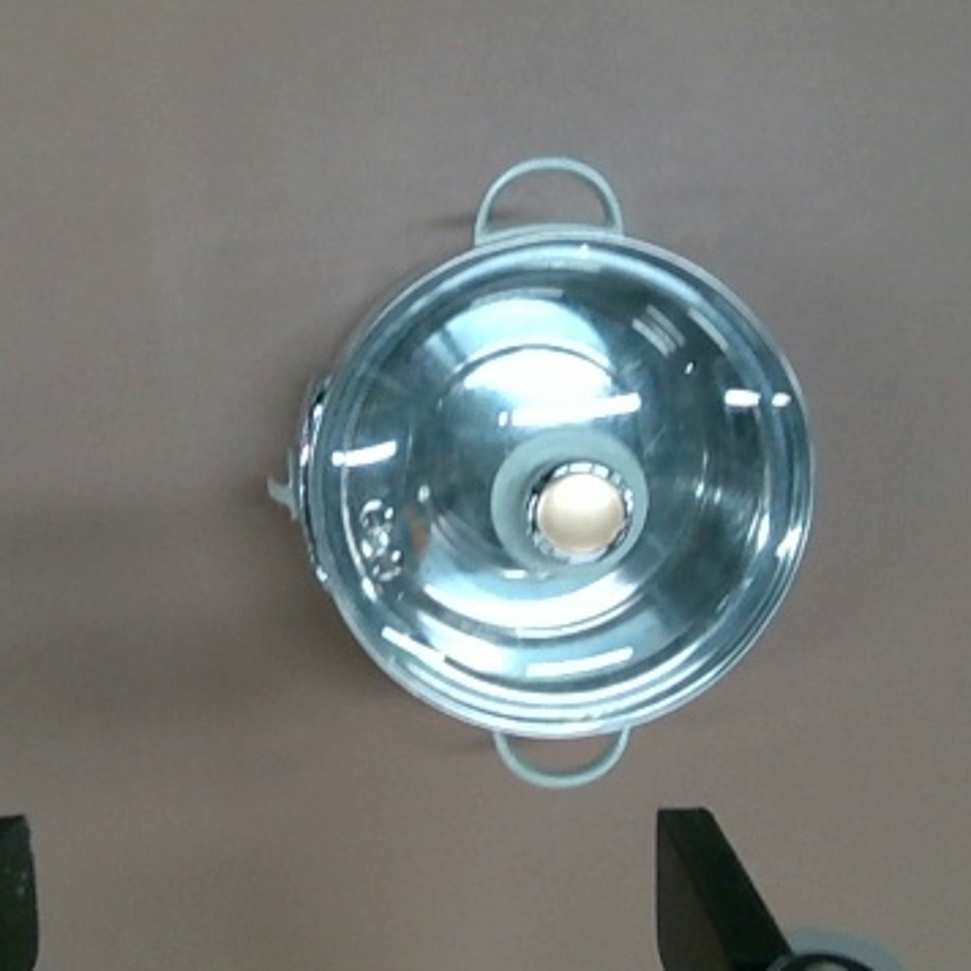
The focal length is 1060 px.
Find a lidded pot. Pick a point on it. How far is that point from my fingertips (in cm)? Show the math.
Where the fingertips would meet: at (346, 830), depth ≈ 16.4 cm
Lidded pot: at (560, 505), depth ≈ 45.2 cm
Ahead = object depth − fingertip depth = 45.2 − 16.4 = 28.8 cm
Right of the fingertips ≈ 7.3 cm
Down from the fingertips ≈ -3.4 cm
Total distance = √(ahead² + right² + down²) = √(28.8² + 7.3² + (-3.4)²) = 29.9 cm
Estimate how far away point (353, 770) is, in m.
0.652
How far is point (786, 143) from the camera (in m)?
0.613
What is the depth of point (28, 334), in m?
0.618
